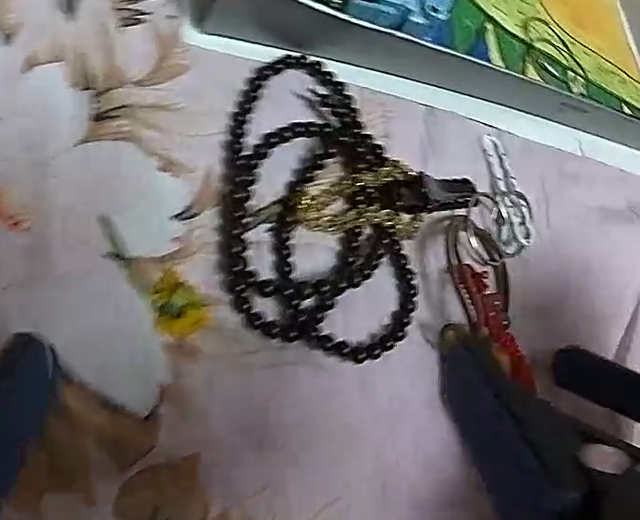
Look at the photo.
measured depth of pixel (92, 65): 16.3 cm
measured depth of pixel (441, 275): 21.6 cm
measured depth of pixel (149, 330): 15.6 cm
measured depth of pixel (237, 351): 16.7 cm
measured depth of pixel (252, 503): 15.6 cm
measured depth of pixel (301, 23): 18.8 cm
pixel (68, 5) observed depth: 15.9 cm
